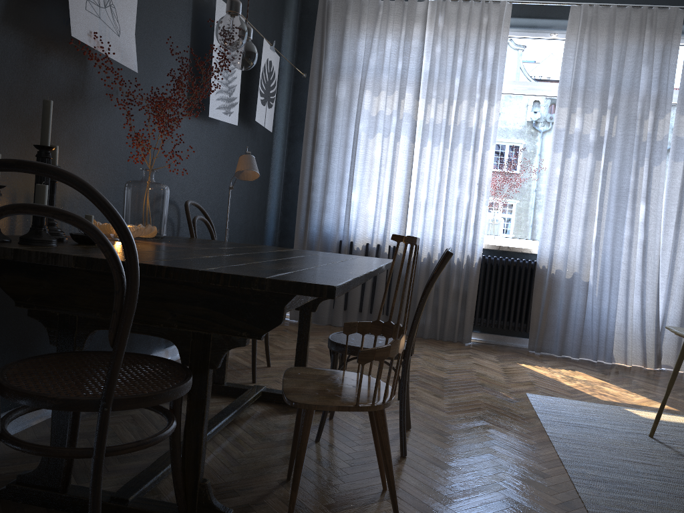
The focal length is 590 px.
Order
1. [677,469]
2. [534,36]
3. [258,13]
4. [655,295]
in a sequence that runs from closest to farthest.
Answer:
[677,469], [258,13], [655,295], [534,36]

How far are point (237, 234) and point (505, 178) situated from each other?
2420 mm

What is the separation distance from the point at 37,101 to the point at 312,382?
1402 millimetres

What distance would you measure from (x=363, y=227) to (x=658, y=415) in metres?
2.77

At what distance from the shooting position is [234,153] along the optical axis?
4054 mm

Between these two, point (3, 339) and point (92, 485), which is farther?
point (3, 339)

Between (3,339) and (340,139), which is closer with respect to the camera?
(3,339)

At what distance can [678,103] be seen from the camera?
4573 millimetres

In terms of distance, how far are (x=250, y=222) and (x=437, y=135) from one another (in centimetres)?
168

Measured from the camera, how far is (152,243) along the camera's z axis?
2205 millimetres

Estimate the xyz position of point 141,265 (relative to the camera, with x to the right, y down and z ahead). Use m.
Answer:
(-0.47, 0.00, 1.38)

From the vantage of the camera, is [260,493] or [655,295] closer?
[260,493]

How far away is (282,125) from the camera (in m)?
5.12

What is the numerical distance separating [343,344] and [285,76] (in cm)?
336

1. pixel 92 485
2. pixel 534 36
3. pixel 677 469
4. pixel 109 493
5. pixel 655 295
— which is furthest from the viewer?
pixel 534 36

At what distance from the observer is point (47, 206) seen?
114cm

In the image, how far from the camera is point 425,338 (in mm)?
4931

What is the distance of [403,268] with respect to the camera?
4.98 m

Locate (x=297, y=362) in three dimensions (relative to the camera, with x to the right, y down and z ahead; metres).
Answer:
(-0.21, 0.45, 2.77)

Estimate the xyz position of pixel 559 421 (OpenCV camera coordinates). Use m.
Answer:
(1.08, 0.77, 2.94)

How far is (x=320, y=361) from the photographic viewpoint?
3.75m

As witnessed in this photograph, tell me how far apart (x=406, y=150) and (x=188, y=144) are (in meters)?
2.16

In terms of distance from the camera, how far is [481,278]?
4895 mm
